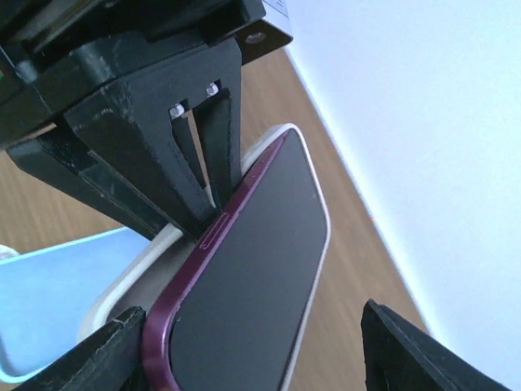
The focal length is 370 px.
Query: Is the axis the gripper points along within 2 cm of the case seen at x=129, y=289?
Result: No.
Query: For a robot that picked up the purple phone seen at x=250, y=257, which way would it carry it to reach the case seen at x=129, y=289, left or right in the frame?
Result: Left.
